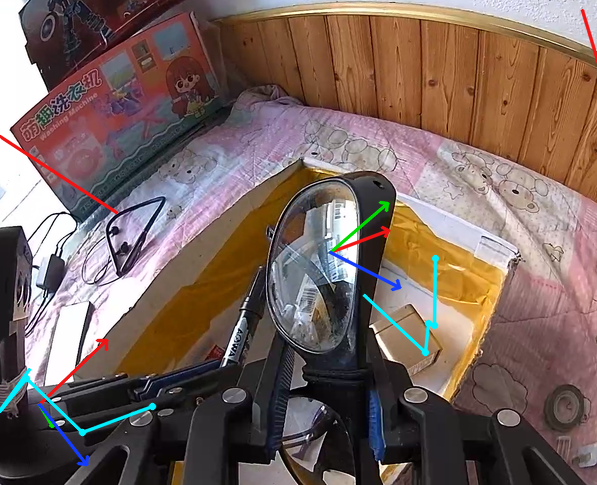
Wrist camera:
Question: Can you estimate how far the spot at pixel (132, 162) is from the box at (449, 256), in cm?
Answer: approx 68.3 cm

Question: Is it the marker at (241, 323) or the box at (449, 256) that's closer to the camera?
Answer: The marker is nearer the lens.

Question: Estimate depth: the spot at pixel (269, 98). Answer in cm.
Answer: 65.6 cm from the camera.

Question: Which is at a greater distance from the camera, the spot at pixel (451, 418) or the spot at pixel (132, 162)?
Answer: I'd go with the spot at pixel (132, 162).

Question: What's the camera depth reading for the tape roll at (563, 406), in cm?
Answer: Roughly 18.3 cm from the viewpoint.

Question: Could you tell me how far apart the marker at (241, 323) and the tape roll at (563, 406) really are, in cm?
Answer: Just about 30.5 cm.

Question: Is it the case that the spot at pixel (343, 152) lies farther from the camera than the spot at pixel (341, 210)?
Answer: Yes.

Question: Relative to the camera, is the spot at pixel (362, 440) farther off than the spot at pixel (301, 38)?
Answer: No.

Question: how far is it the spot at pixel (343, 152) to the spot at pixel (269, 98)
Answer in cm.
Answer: Estimated: 27.8 cm.

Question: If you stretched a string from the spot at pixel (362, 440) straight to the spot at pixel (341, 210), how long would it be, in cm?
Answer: It comes to 7.8 cm.

